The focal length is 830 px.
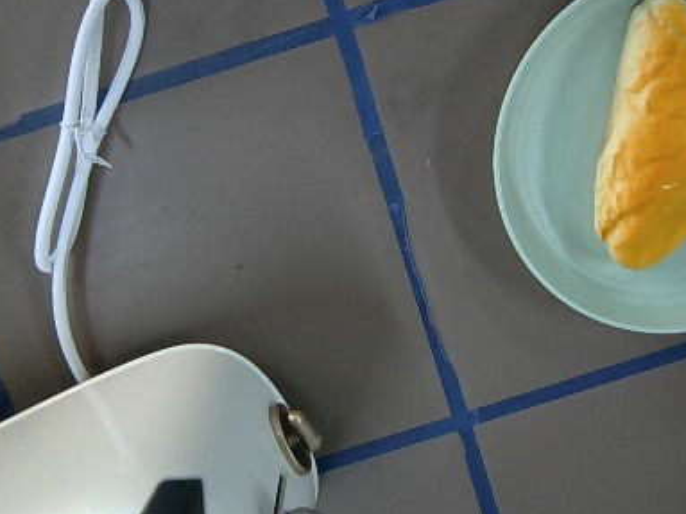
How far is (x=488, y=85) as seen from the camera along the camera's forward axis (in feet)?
1.433

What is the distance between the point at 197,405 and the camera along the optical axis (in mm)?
405

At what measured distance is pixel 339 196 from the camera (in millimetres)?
455

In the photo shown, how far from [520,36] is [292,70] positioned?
12.3 centimetres

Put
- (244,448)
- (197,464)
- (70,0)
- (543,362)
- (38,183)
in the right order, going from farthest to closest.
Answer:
(543,362) → (38,183) → (70,0) → (244,448) → (197,464)

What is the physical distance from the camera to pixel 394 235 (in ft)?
1.513

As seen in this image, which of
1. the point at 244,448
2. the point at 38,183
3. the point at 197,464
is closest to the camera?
the point at 197,464

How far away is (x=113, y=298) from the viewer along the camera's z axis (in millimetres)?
471

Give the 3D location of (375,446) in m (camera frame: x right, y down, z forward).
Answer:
(0.019, 0.111, 0.498)

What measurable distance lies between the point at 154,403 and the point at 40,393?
113 mm

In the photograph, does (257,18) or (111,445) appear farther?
(257,18)

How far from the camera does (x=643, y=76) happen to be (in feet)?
1.316

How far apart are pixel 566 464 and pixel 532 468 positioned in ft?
0.068

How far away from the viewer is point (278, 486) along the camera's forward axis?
0.412 metres

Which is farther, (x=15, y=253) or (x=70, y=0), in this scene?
(x=15, y=253)

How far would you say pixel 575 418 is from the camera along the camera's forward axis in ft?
1.623

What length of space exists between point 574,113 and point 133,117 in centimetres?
23.6

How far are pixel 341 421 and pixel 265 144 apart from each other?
0.553 feet

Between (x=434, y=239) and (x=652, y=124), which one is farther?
(x=434, y=239)

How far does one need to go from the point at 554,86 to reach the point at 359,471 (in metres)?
0.251

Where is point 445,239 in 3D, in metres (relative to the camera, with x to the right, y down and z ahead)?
(0.057, -0.010, 0.462)

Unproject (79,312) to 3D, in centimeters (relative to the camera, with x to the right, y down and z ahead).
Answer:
(-14.5, 3.0, 47.3)

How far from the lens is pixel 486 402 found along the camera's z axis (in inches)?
19.33
